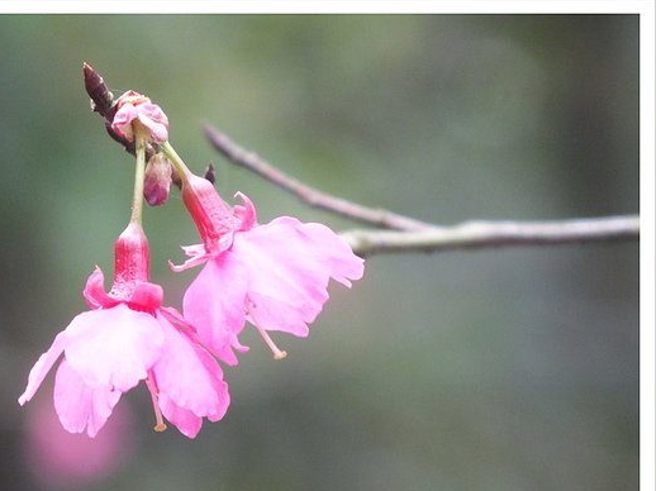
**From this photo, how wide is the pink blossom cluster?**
3.8 cm

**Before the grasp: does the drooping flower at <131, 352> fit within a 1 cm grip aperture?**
No

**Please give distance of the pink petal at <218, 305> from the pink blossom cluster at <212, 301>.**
0.1 cm

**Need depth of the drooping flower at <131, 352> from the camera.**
17.7 cm

